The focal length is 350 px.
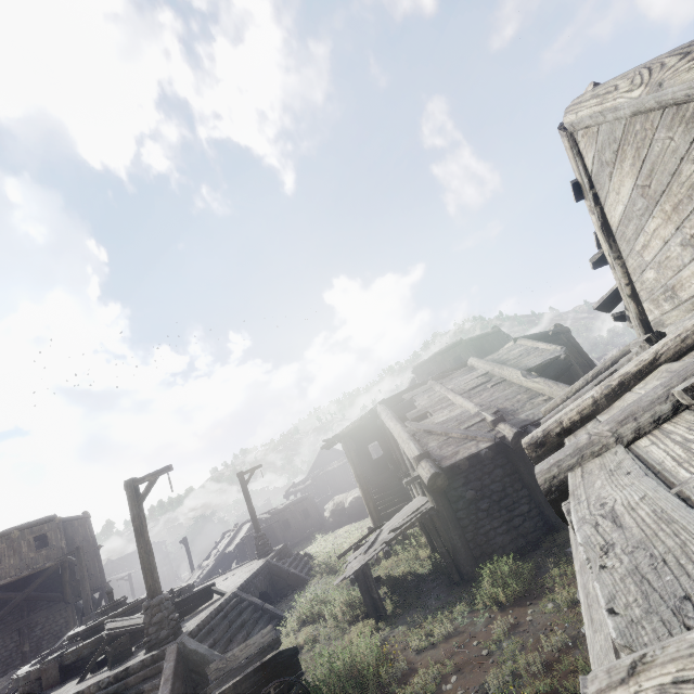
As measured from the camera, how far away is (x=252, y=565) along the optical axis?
18.1 m

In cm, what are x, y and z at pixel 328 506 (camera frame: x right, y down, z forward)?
(-164, 1386, 3006)

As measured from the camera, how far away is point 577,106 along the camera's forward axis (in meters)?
4.20

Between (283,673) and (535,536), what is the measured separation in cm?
684

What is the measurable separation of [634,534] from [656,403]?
4.91 ft

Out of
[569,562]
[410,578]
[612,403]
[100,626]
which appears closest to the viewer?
[612,403]

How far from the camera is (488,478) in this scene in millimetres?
9844

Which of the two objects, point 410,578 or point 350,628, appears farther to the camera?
point 410,578

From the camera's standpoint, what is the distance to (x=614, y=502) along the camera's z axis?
161 centimetres

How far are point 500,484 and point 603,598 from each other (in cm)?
984

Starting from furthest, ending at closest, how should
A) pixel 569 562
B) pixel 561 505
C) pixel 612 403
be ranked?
pixel 569 562, pixel 612 403, pixel 561 505

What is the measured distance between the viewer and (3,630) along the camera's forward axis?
2208 cm

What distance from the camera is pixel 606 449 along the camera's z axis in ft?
7.90

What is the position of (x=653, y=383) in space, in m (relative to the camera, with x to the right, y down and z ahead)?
(2.76, 0.33, 3.12)

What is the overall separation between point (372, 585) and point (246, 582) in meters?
7.30

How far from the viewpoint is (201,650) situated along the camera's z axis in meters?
9.05

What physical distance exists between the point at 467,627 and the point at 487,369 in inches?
362

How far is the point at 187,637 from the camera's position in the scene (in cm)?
932

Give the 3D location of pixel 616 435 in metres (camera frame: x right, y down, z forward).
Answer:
(1.87, 0.61, 2.41)

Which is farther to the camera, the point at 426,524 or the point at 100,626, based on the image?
the point at 100,626

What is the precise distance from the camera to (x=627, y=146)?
148 inches

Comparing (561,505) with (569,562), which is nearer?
(561,505)

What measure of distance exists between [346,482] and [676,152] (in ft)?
137
